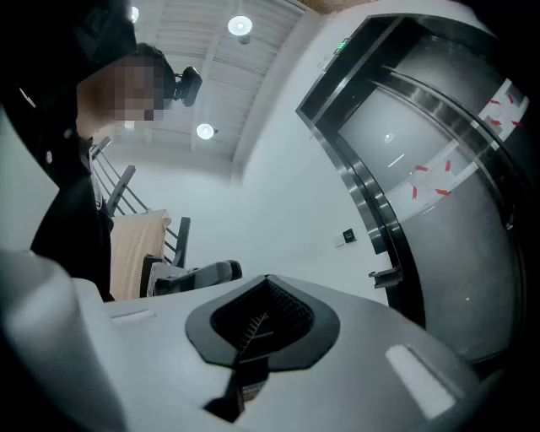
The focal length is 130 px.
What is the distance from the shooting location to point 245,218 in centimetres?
373.1

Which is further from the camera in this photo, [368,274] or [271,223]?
[271,223]

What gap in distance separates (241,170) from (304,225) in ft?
16.06

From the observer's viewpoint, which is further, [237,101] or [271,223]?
[237,101]

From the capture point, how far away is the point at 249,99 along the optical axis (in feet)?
11.99

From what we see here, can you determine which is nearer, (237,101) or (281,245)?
(281,245)

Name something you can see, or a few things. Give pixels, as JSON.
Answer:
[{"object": "holder", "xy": [384, 278]}]

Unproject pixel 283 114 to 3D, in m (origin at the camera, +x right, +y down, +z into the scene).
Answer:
(0.297, -2.222, 2.379)

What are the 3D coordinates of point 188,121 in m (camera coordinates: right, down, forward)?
(-3.263, -3.749, 3.884)

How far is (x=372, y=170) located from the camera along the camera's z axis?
0.90 metres

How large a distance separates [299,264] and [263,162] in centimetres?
255.5

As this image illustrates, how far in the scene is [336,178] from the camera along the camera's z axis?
3.507 feet

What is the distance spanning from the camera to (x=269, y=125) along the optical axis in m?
3.13

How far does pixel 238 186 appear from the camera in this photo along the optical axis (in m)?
5.03

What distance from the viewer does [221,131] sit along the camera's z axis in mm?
4556

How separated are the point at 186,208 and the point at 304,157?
380.0 cm

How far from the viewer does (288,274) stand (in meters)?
1.50

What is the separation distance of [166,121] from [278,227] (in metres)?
6.13
